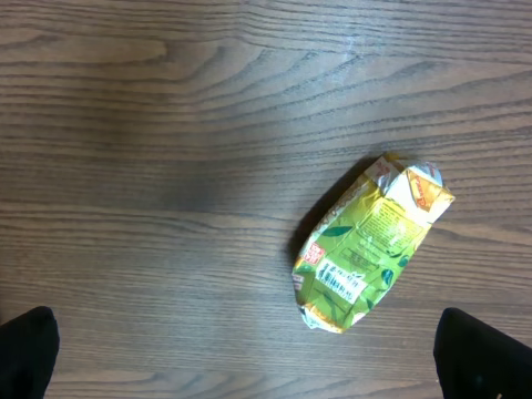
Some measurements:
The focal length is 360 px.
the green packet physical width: 0.064 metres.
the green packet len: 0.141 metres.
